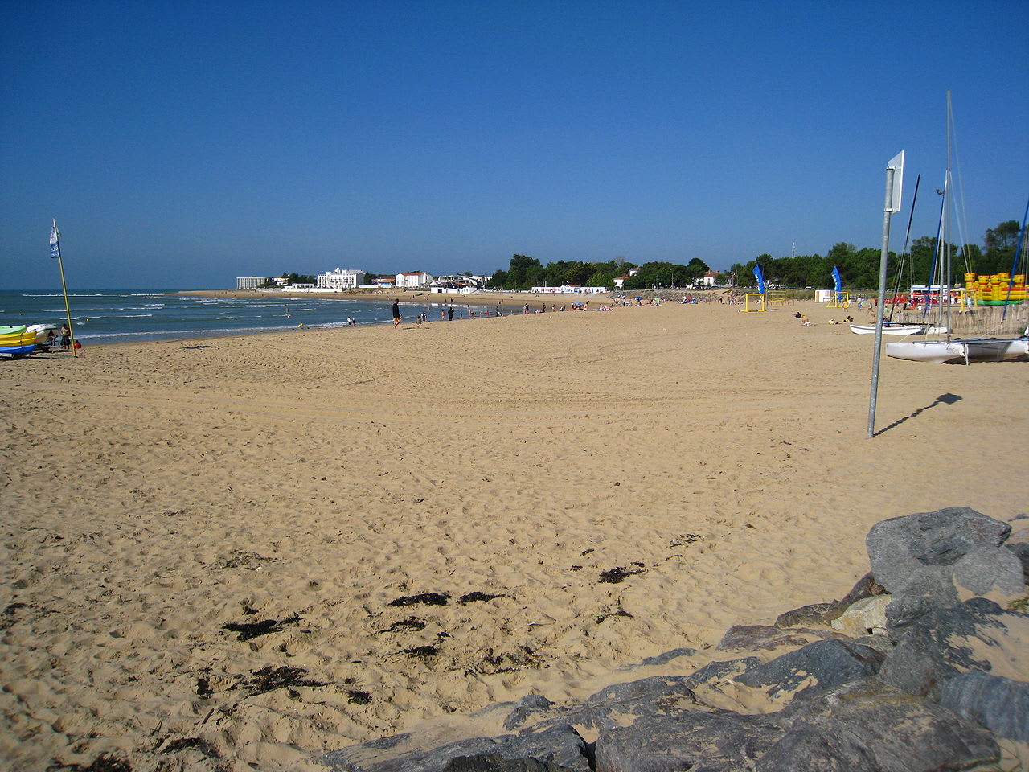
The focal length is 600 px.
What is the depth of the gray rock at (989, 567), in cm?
304.1
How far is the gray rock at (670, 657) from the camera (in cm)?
357.0
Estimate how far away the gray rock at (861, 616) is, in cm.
339.6
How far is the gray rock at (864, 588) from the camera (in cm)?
376.8
